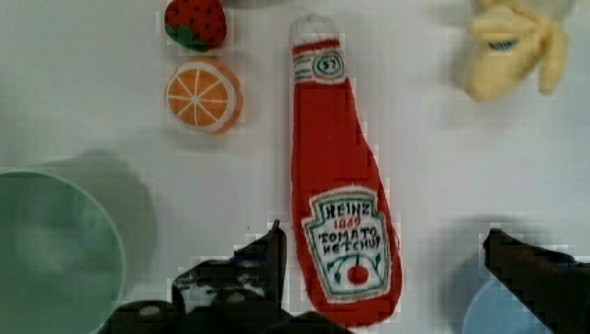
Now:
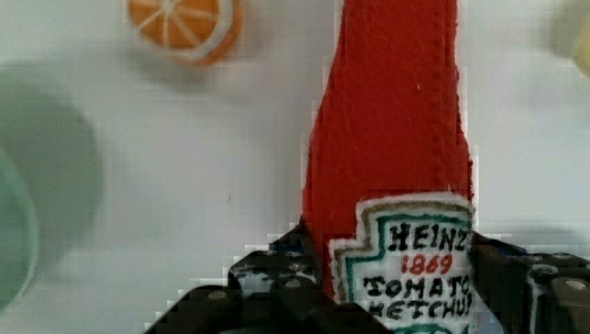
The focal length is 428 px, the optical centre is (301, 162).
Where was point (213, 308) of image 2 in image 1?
on the gripper
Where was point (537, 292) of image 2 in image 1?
on the gripper
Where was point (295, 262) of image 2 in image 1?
on the gripper
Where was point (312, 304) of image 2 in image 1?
on the gripper
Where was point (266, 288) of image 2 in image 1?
on the gripper
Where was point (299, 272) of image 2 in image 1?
on the gripper
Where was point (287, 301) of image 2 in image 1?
on the gripper
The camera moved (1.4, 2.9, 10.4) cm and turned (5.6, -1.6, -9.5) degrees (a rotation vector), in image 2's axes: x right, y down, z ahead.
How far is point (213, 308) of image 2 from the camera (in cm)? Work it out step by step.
Same point in image 1: it moves with the camera, so can't triangulate
Estimated depth ≈ 9.8 cm
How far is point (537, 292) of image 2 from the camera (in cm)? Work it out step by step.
Same point in image 1: it moves with the camera, so can't triangulate
Estimated depth ≈ 11.6 cm
